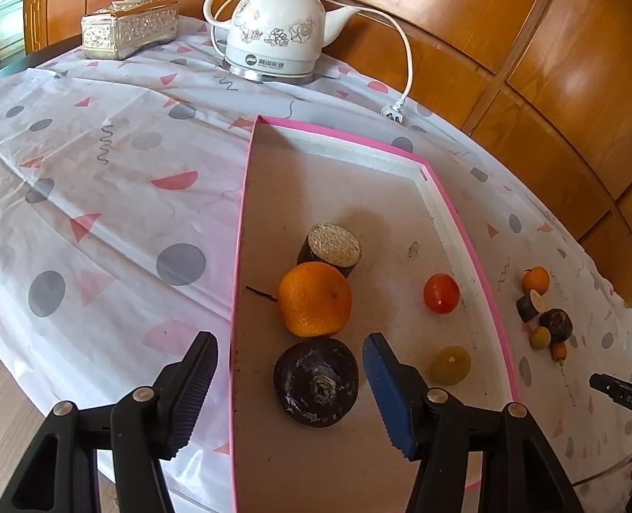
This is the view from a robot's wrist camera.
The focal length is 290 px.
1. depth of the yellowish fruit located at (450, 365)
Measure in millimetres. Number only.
159
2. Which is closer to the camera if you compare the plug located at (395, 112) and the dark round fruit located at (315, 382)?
dark round fruit
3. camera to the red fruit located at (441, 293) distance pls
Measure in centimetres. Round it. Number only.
19
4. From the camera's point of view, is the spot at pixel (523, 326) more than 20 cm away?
yes
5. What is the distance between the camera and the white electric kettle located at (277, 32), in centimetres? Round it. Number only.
30
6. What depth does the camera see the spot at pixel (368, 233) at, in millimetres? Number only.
229
